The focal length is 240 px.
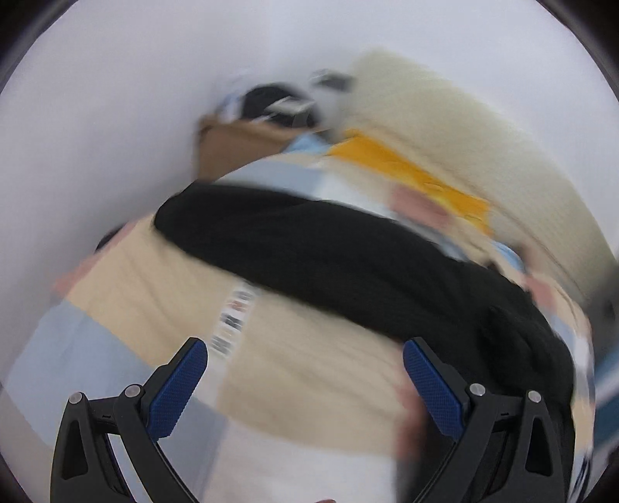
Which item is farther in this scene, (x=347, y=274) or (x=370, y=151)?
(x=370, y=151)

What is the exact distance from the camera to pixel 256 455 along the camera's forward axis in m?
0.162

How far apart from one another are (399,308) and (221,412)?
0.815ft

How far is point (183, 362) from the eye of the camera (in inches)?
3.44

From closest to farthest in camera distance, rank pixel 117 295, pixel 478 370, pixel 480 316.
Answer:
pixel 117 295, pixel 478 370, pixel 480 316

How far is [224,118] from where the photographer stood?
0.716 metres

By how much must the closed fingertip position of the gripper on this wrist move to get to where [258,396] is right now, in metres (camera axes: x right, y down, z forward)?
(-0.046, 0.085, 0.072)

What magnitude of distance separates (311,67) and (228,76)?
1.344ft

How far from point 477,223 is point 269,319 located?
70.9 cm

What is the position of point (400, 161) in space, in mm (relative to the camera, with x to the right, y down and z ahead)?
(324, -374, 712)

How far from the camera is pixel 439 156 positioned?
0.752m

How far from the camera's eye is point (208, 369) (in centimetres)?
20.5

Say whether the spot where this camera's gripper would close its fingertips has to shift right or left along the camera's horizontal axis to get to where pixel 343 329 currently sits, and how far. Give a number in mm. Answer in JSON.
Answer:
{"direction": "right", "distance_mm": 45}

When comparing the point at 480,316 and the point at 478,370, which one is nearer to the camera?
the point at 478,370

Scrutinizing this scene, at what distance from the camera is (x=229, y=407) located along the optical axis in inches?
7.35

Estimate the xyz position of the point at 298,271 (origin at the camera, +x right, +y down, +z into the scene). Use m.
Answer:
(-0.010, 0.001, 0.293)

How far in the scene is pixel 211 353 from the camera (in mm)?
217

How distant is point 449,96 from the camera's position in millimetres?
599

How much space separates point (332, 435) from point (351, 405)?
0.040m

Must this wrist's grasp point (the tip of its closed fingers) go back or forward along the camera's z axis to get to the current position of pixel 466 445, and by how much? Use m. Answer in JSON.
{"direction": "back", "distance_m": 0.089}

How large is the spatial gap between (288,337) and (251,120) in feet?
2.789

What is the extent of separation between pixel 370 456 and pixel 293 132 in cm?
91.5

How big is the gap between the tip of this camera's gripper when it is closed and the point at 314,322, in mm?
153

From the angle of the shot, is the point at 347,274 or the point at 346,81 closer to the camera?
the point at 347,274

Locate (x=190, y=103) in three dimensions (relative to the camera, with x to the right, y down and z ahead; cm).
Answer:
(-43.1, -62.2, 64.5)

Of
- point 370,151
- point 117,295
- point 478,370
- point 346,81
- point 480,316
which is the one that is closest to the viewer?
point 117,295

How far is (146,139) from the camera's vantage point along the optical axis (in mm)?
578
